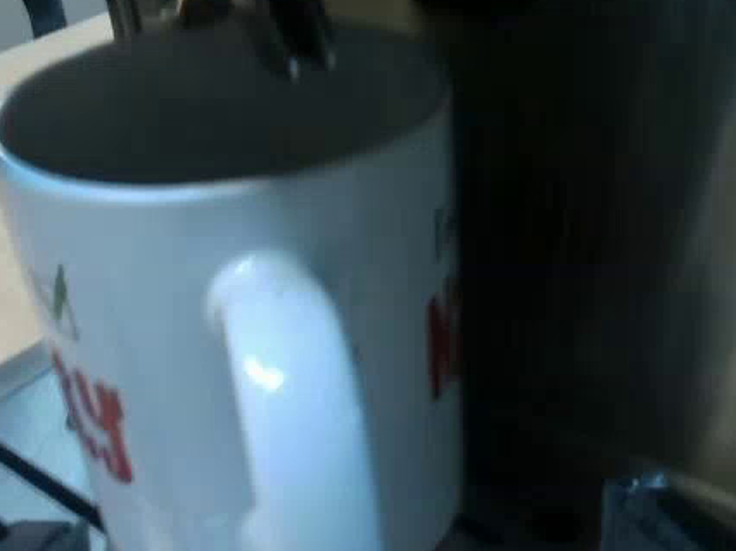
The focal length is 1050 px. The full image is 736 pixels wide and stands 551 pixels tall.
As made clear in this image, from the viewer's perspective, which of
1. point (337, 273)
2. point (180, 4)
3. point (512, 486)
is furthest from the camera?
point (512, 486)

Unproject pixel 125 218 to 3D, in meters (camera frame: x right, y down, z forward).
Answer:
(-0.036, -0.008, 0.155)

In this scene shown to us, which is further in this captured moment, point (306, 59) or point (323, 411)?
point (306, 59)

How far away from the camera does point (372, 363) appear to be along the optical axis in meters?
0.18

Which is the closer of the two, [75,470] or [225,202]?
[225,202]

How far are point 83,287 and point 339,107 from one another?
57mm

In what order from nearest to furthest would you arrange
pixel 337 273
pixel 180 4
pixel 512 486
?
pixel 337 273, pixel 180 4, pixel 512 486

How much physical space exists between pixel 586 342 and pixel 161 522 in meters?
0.10

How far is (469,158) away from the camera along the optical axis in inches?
8.73

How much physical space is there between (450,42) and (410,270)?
0.05 m

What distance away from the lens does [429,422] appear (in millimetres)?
199

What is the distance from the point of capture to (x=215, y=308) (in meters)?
0.16

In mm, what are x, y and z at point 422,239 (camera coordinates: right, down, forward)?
(9, -6, 180)

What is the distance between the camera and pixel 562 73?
0.20 metres

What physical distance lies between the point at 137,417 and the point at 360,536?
5.2cm

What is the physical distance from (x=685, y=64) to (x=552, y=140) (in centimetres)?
3.1

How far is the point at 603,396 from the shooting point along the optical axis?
23.2cm

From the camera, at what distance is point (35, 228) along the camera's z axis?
6.56 inches

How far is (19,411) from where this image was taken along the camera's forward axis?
258mm

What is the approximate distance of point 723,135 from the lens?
18.9cm

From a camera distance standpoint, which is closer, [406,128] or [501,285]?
[406,128]

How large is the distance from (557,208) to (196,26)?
0.08 m

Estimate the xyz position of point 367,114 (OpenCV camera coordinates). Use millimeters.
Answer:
(0, -29, 190)
